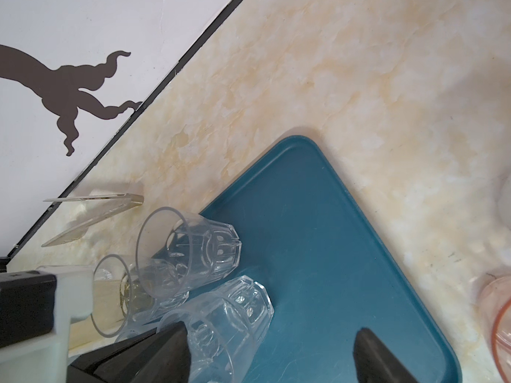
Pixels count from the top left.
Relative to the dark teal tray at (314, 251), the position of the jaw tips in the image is lower.
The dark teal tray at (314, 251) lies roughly 18 cm from the fingertips.
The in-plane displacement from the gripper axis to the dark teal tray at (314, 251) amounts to 5 cm right and 8 cm down.
